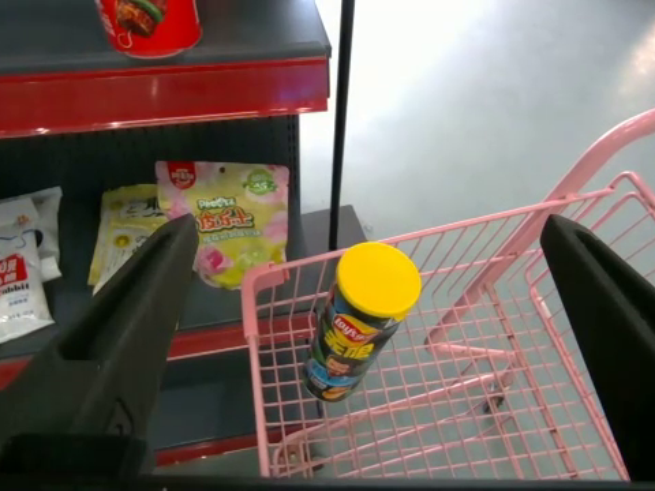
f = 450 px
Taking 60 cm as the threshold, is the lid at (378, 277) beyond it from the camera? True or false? False
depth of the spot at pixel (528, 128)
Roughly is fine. Relative to the camera, the spot at pixel (528, 128) sits at a depth of 173 cm.
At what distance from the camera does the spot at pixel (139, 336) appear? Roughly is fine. The spot at pixel (139, 336) has a depth from the camera of 9 cm.
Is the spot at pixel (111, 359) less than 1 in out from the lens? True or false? False
